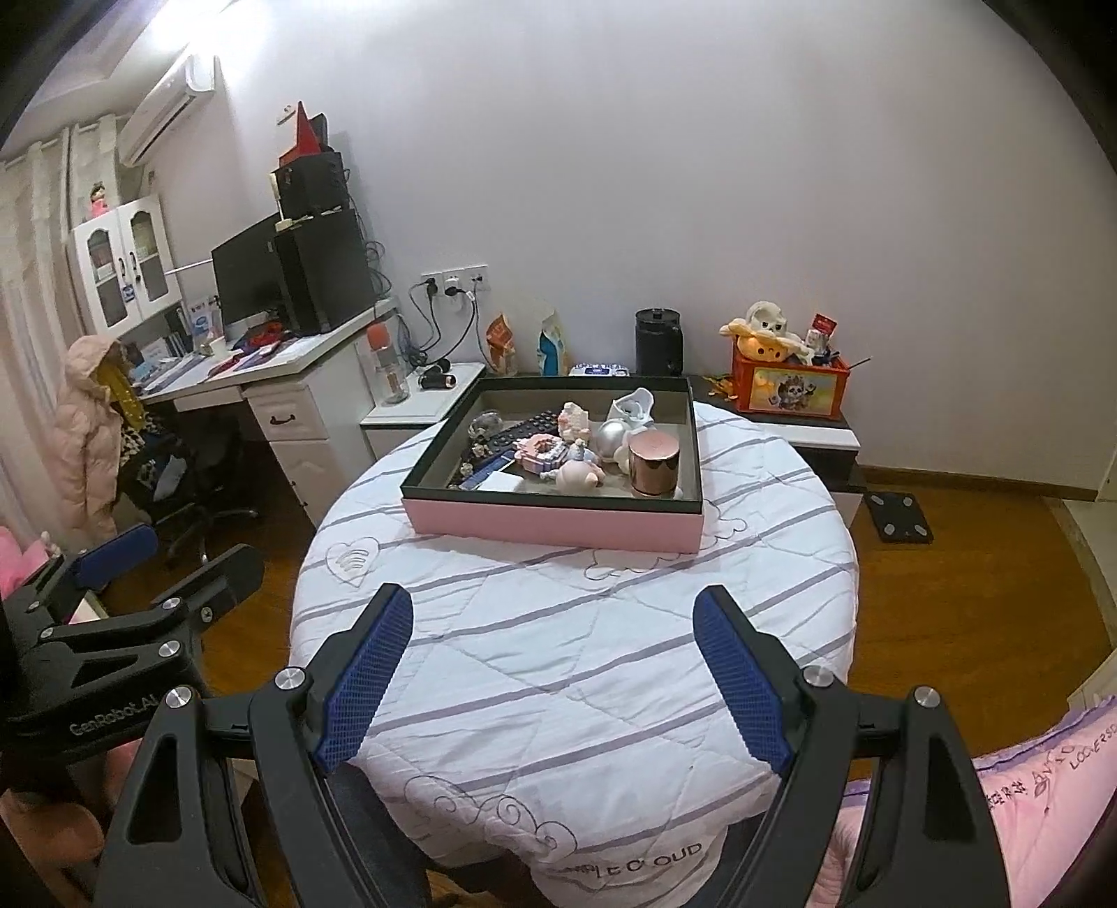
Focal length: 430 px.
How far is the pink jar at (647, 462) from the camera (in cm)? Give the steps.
True size ≈ 4.4 cm
Endpoints: (628, 462), (678, 462)
Apparent size = 678 − 628 = 50 px
Depth = focal length × true size ÷ apparent size = 430 × 4.4 ÷ 50 = 37.8 cm
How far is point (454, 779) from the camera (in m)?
0.229
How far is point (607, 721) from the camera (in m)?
0.252
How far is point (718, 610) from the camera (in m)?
0.101
